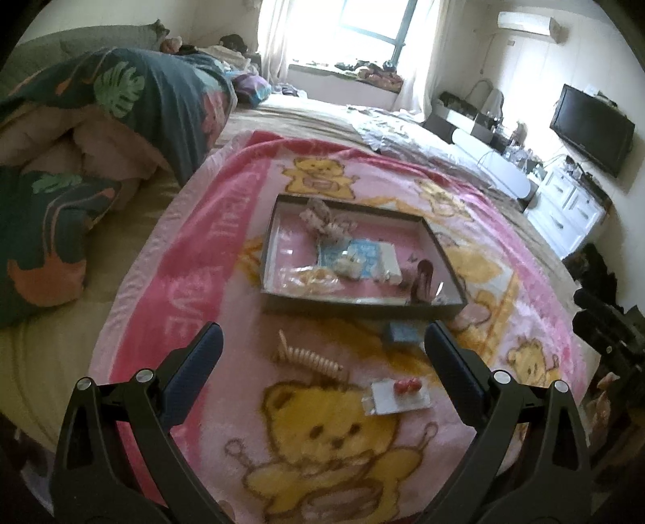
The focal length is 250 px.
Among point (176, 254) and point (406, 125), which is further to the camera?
point (406, 125)

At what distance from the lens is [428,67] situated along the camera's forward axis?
6.303ft

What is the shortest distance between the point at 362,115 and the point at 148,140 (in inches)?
54.10

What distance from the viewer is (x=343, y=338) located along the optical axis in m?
0.291

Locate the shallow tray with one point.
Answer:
(268, 250)

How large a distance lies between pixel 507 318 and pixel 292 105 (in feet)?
4.564

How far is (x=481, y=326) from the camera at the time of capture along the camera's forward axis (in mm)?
346

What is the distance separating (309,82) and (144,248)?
2731 millimetres

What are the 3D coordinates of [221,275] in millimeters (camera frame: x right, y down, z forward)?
(-137, 26, 323)

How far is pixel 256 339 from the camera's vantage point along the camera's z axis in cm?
26.6

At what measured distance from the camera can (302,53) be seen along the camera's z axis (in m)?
2.127

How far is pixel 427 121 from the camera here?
2412 mm

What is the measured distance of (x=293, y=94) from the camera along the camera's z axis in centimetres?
203.1

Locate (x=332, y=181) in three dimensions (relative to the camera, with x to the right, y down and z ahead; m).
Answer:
(0.027, -0.185, 0.584)

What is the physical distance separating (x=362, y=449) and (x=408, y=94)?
312.0 centimetres

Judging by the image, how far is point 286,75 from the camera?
2.119 meters

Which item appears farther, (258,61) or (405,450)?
(258,61)

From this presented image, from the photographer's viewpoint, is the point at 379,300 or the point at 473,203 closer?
the point at 379,300
